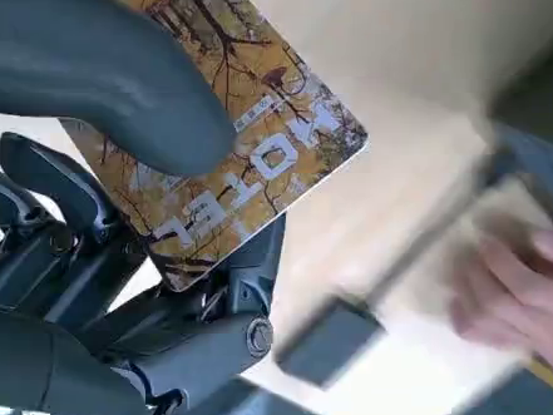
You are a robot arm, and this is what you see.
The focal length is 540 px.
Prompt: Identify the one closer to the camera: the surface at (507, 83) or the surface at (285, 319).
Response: The surface at (507, 83)

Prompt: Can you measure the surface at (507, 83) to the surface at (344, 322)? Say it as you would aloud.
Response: Twenty centimetres

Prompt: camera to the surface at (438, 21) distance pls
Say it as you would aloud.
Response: Thirty-two centimetres

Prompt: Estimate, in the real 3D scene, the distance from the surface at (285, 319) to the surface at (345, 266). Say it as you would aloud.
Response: Six centimetres

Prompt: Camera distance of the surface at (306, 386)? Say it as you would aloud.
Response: Forty-seven centimetres

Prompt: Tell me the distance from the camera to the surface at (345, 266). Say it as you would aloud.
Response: Forty centimetres

